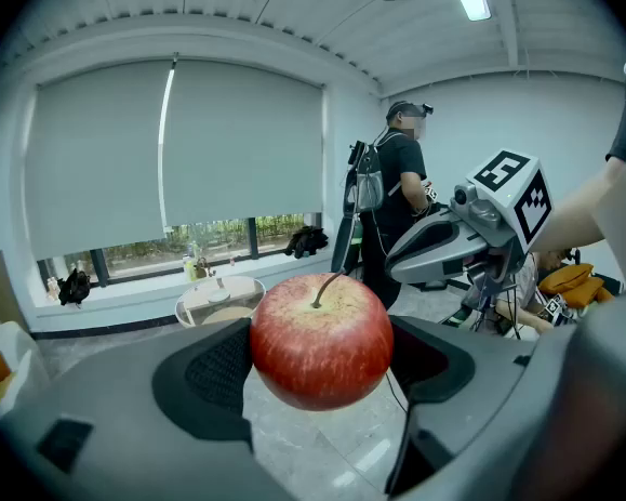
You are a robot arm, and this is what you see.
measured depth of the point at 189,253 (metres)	1.8
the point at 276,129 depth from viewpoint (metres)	1.8
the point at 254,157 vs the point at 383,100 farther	point at 383,100
